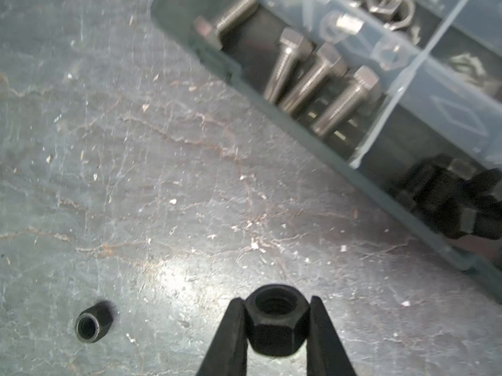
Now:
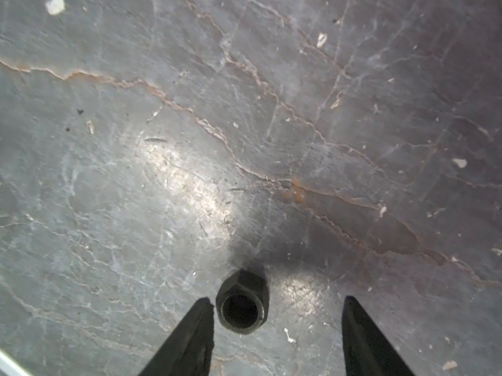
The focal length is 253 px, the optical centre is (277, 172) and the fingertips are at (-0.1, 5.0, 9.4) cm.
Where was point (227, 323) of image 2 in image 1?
[82, 339]
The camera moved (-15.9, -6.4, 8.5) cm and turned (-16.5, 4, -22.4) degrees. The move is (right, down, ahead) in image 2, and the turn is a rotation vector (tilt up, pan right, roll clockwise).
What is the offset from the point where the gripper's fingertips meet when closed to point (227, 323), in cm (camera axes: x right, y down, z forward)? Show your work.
Match in image 1: (82, 339)
Lens distortion: small
Corrected for the turn = (82, 339) rotated by (16.5, -4, 22.4) degrees = (38, 175)
Shift in x = 38 - 227 = -189 px
Pixels from centre = 38 - 277 = -239 px
Depth = (focal length * move right - pixels from centre * move ahead) / shift = (253 * (-15.9) - (-239) * 8.5) / (-189) = (-4022.7 - (-2031.5)) / (-189) = -1991.2 / (-189) = 10.5 cm
Right of the camera ≈ -2.1 cm
Down from the camera ≈ 5.9 cm
Offset = (right, down, depth) - fingertips = (-2.1, 5.9, 10.5) - (-0.1, 5.0, 9.4) = (-2.0, 0.9, 1.1) cm
Would closing now pinch that exact spot? maybe
